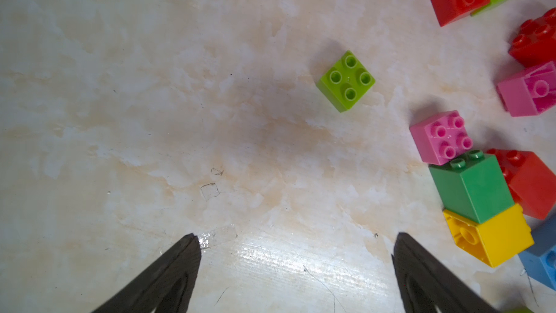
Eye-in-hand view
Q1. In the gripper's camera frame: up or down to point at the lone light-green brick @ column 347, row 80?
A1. up

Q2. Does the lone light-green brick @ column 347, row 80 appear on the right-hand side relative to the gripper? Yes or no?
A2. yes

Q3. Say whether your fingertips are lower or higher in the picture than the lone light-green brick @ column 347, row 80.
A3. lower

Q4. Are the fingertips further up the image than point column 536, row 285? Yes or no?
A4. yes

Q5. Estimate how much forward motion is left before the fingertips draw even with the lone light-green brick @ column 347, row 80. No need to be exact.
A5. 91 millimeters

